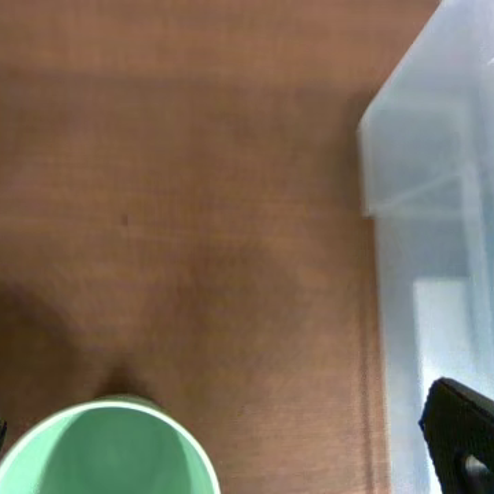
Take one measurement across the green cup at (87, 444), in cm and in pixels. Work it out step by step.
Physical size ≈ 6.2 cm
Endpoints: (15, 444), (199, 444)
Size in pixels = 199 − 15 = 184 px
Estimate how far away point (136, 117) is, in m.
0.266
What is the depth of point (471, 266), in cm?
27.2
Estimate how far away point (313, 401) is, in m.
0.247
